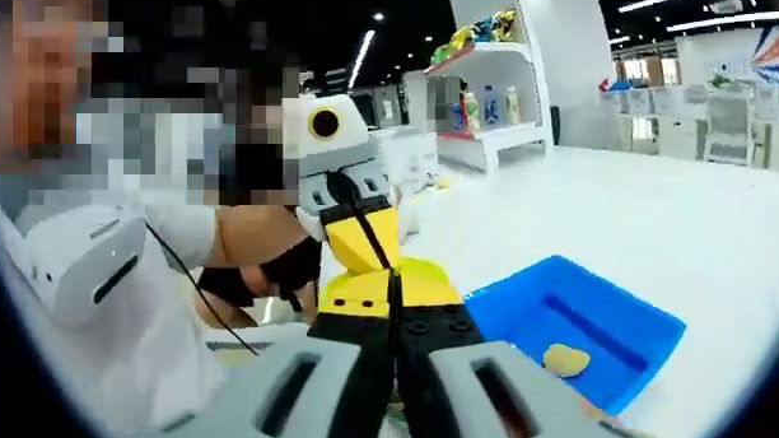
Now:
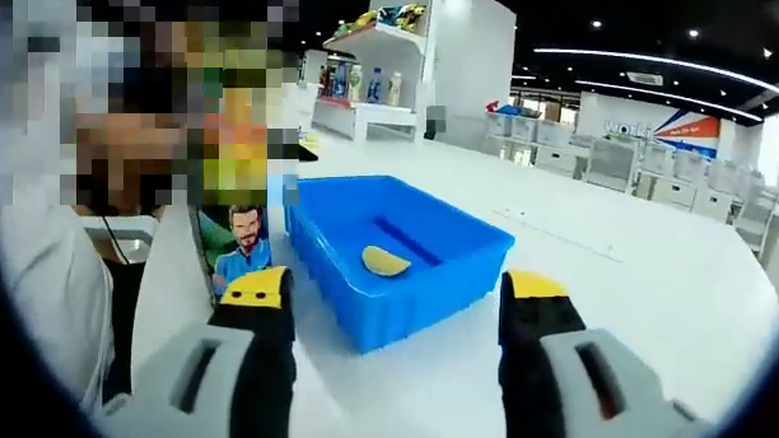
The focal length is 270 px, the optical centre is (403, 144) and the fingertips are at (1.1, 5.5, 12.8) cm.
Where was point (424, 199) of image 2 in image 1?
[593, 281]
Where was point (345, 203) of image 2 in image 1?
[517, 298]
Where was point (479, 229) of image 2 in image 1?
[653, 320]
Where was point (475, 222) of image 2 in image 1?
[649, 310]
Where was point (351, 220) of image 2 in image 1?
[525, 311]
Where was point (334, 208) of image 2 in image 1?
[506, 307]
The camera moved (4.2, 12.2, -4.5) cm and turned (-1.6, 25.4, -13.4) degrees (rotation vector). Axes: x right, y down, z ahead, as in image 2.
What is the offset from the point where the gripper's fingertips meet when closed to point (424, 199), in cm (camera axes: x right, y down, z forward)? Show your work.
Match in image 1: (593, 281)
Lens distortion: too large to triangulate
Estimated depth ≈ 33.3 cm
Right of the camera = (x − centre x) × depth / focal length = (424 − 403) × 33.3 / 270 = 2.6 cm
Down from the camera = (y − centre y) × depth / focal length = (199 − 144) × 33.3 / 270 = 6.8 cm
From the fingertips = (right, down, depth) − fingertips = (2.6, 6.8, 33.3) − (1.1, 5.5, 12.8) = (1.5, 1.3, 20.5) cm
Is that point where the fingertips would close? no
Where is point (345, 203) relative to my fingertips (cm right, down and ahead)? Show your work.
Match in image 1: (517, 298)
Lens distortion: too large to triangulate
Estimated depth ≈ 36.3 cm
Right of the camera ≈ -8.1 cm
Down from the camera ≈ 8.1 cm
From the fingertips = (right, down, depth) − fingertips = (-8.1, 8.1, 36.3) − (1.1, 5.5, 12.8) = (-9.2, 2.6, 23.5) cm
Is that point where the fingertips would close? no
